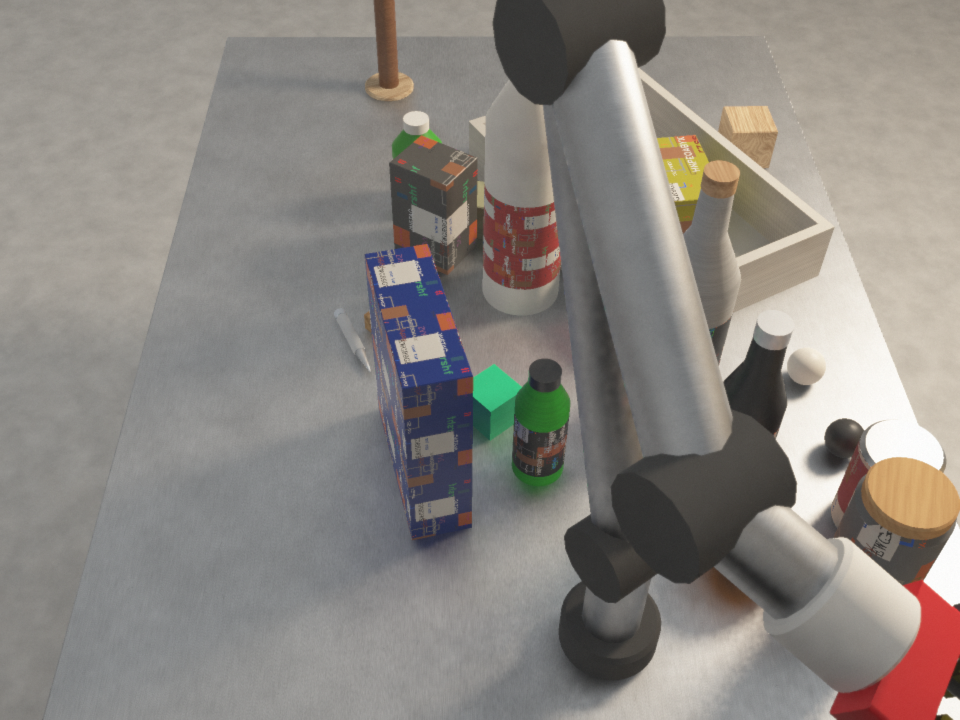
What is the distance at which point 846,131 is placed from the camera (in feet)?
9.43

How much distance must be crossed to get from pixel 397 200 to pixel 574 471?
0.38m

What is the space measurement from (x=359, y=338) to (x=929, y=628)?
72.2 centimetres

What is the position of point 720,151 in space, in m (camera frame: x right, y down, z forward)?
(0.297, -0.258, 1.300)

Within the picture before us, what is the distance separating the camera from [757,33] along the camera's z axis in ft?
10.57

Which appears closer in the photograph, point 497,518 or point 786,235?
point 497,518

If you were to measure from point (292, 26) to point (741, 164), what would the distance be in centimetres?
227.9

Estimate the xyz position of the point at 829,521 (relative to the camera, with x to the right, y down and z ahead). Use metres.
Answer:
(0.334, 0.154, 1.005)

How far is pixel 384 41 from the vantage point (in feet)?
4.71

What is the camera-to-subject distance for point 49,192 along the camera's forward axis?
265.4 cm

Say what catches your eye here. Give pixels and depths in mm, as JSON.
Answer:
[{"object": "box", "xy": [435, 201], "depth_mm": 1166}, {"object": "jar", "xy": [902, 516], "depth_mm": 828}]

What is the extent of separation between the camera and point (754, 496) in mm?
528

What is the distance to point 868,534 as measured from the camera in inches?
33.43

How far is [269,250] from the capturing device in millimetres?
1263

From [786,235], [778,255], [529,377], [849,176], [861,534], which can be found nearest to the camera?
[861,534]

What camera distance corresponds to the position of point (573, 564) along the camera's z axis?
82.4 centimetres

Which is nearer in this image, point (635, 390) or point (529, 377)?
point (635, 390)

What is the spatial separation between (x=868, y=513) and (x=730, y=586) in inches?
6.31
